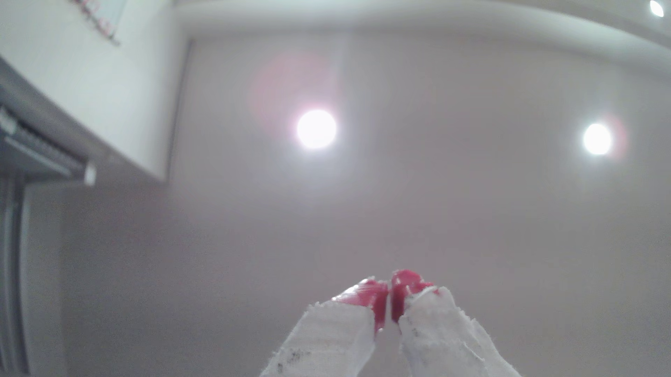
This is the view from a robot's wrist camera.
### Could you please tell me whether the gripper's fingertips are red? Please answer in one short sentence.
Yes, the tips of the gripper's fingers are red.

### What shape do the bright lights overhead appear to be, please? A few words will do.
Round, like circles

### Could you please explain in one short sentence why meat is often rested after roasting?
Resting helps the meat hold on to its juices when it is cut.

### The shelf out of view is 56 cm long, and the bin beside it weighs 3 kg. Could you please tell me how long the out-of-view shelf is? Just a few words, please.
56 cm

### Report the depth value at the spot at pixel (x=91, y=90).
52.9 cm.

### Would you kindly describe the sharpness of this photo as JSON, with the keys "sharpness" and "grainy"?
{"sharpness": "soft and slightly blurry", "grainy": true}

